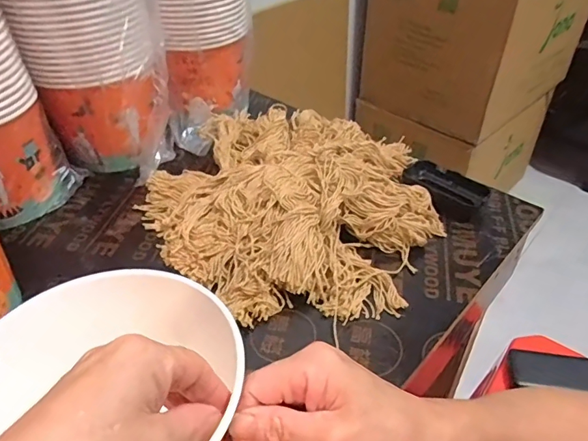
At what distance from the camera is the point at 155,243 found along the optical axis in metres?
0.546

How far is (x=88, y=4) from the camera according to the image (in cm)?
50.7

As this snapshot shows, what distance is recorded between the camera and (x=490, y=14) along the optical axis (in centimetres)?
116.2

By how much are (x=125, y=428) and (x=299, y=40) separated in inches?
58.87

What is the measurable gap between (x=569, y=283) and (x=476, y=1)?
97.4 centimetres

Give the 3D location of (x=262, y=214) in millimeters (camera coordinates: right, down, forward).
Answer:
(-35, -6, 514)

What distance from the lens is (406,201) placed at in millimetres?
536

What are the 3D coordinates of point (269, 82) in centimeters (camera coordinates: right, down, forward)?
(-8.8, -51.2, 173.5)

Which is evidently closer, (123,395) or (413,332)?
(123,395)

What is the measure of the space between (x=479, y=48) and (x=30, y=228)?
1.135 m

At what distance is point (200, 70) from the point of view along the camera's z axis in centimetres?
67.5

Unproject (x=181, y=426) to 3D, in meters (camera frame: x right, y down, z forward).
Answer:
(-0.053, 0.098, 0.216)

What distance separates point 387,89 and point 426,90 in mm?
146

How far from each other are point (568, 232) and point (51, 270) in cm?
184.6

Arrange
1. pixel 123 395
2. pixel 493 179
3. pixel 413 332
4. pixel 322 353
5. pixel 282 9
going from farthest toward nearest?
1. pixel 493 179
2. pixel 282 9
3. pixel 413 332
4. pixel 322 353
5. pixel 123 395

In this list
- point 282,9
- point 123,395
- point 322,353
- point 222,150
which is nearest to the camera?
point 123,395

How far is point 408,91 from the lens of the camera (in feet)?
4.605

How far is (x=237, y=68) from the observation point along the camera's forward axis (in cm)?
72.9

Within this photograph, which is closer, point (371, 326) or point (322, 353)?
point (322, 353)

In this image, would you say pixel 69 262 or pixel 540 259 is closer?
pixel 69 262

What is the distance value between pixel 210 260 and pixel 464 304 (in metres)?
0.269

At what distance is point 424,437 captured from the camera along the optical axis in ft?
0.832

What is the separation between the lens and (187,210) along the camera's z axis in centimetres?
55.2
